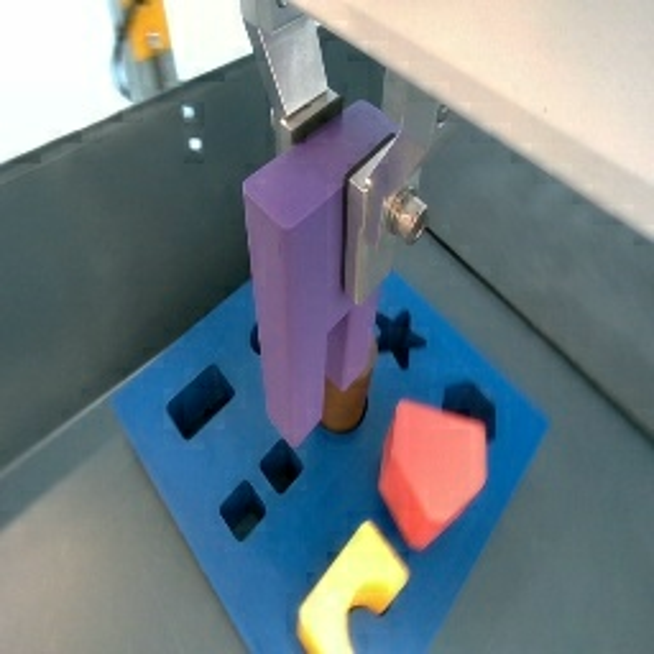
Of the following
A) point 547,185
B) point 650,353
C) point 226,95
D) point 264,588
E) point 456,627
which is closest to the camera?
point 264,588

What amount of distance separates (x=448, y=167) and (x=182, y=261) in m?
0.290

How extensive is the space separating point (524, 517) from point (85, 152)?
1.252 feet

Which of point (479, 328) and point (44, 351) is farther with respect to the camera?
point (479, 328)

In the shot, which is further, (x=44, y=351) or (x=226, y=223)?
(x=226, y=223)

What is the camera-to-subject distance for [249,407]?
284 millimetres

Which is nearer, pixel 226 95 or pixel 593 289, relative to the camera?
pixel 226 95

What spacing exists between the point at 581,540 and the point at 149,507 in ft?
1.088

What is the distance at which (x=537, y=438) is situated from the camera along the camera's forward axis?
0.946 ft

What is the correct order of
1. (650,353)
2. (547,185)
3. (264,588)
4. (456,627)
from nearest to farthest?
(264,588), (456,627), (650,353), (547,185)

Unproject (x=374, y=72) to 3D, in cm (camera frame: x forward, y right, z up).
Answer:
(40.2, 5.6, 19.3)

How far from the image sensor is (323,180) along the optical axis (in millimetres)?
118

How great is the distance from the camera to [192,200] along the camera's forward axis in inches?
13.08

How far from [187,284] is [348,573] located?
0.243 metres

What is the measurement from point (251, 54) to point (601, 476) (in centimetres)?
39.1

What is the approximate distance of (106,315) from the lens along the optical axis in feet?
1.033

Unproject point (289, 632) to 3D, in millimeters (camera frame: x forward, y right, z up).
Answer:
(223, -17, -129)

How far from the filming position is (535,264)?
0.393m

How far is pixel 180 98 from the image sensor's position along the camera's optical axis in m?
0.298

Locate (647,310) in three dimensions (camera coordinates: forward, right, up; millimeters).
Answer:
(347, 288, 11)

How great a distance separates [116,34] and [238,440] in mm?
251

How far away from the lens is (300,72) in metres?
0.123

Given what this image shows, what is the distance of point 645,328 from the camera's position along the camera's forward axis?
0.348 meters
